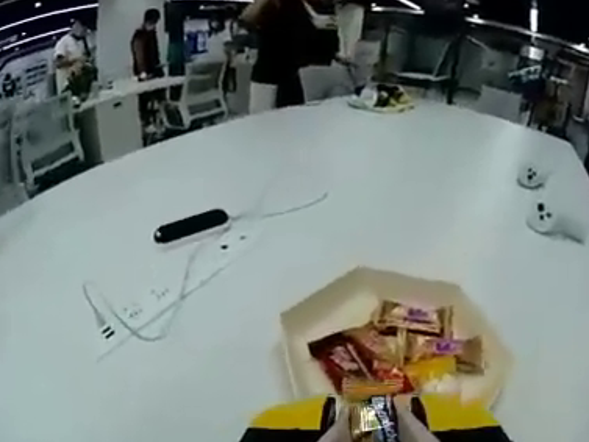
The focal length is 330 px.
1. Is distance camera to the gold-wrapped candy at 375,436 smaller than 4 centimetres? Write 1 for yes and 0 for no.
0
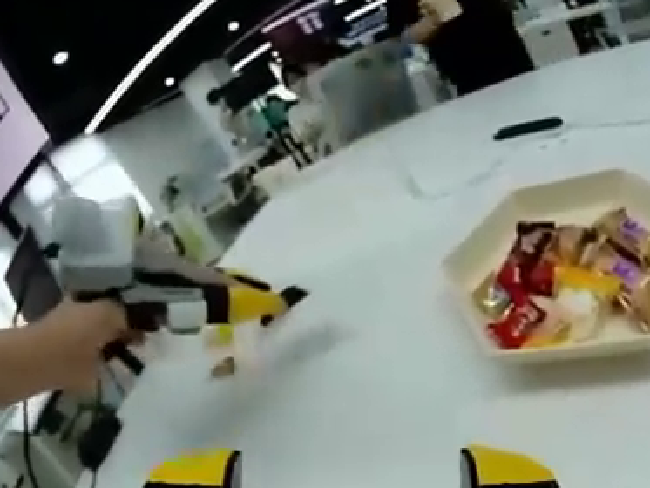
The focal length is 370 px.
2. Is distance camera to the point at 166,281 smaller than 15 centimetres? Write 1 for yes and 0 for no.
0
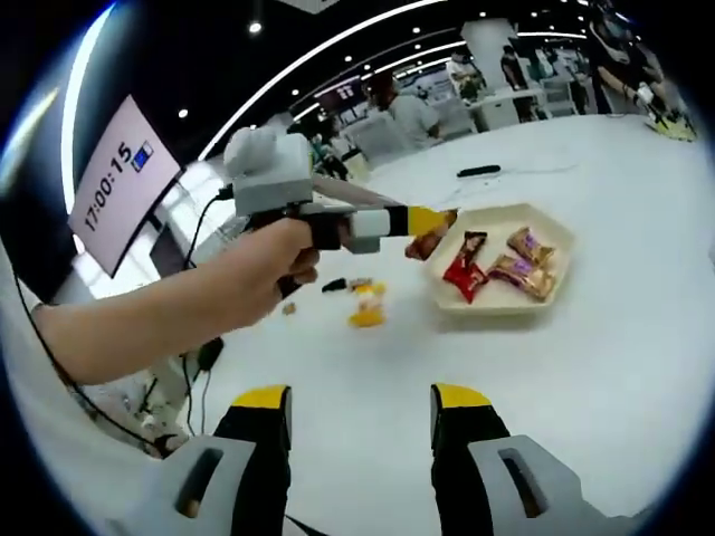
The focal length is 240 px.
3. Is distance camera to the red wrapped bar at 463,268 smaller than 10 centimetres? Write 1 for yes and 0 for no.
0
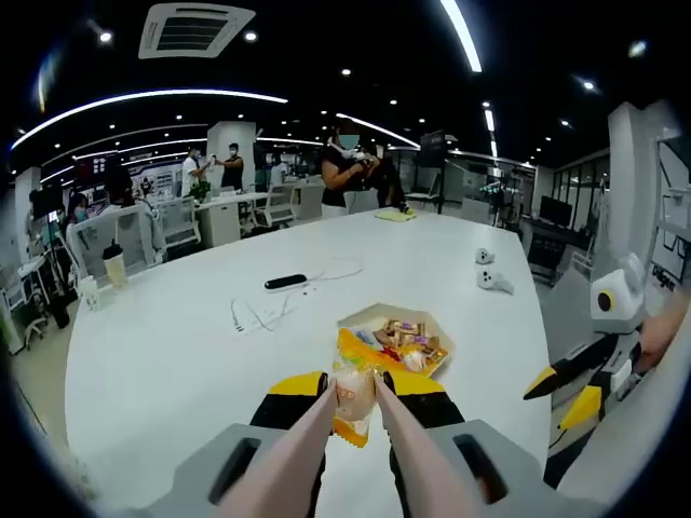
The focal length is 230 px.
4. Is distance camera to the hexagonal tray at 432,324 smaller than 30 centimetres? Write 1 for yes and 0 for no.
0
